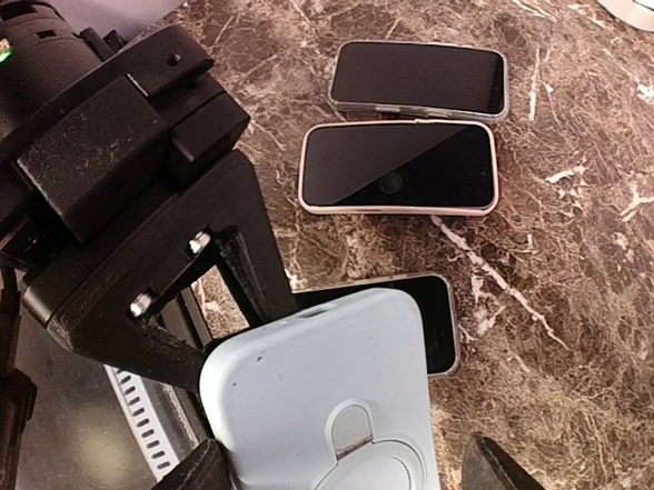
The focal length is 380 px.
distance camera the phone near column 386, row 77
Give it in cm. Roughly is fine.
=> approximately 29 cm
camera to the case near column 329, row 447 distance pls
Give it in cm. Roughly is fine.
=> approximately 10 cm
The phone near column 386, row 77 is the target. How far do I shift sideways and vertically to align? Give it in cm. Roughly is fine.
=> right: 3 cm, up: 11 cm
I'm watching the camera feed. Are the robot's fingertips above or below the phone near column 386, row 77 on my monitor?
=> below
